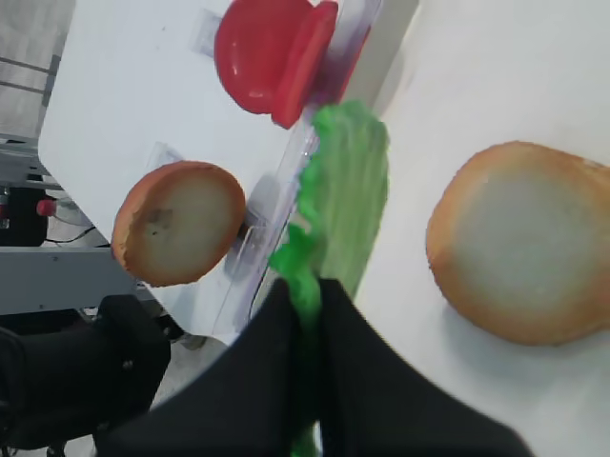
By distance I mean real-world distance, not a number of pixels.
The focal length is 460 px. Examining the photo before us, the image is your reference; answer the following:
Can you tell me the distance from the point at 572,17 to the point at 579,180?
88mm

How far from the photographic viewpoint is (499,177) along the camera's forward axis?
0.758 feet

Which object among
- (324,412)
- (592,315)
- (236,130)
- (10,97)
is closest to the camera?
(324,412)

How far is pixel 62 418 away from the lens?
400mm

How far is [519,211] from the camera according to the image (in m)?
0.223

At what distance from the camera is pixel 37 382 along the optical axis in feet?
1.241

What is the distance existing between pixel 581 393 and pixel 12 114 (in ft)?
9.922

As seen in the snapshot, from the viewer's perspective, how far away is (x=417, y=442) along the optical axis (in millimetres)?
53

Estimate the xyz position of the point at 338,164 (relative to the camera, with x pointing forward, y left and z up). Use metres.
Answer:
(0.129, -0.009, 0.014)

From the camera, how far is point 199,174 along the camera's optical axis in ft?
1.029

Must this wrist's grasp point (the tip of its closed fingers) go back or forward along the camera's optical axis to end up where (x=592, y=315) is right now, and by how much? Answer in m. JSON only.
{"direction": "forward", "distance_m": 0.080}

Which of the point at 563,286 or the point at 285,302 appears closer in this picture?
the point at 285,302

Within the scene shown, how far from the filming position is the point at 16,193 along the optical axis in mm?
1429

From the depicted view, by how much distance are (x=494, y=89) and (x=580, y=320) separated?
0.127 meters

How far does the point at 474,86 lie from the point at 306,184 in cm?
18.4

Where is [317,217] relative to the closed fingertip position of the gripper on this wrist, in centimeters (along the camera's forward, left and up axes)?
(-0.6, -0.3, 2.4)

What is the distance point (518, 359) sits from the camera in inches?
9.34

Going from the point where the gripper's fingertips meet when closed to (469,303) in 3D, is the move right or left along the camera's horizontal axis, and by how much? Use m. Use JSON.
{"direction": "right", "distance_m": 0.082}

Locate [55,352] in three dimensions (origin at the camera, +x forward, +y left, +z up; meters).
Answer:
(0.400, 0.215, -0.118)

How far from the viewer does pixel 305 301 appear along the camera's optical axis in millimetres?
104

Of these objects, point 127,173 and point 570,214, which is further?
point 127,173

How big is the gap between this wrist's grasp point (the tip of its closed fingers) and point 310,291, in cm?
1.8

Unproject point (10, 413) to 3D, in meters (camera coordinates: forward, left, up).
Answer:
(0.364, 0.231, -0.156)

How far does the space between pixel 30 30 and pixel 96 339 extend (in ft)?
9.228

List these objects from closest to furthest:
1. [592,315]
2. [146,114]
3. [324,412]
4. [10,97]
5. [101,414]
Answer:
1. [324,412]
2. [592,315]
3. [101,414]
4. [146,114]
5. [10,97]

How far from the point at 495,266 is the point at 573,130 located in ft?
0.253

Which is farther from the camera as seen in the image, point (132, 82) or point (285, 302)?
point (132, 82)
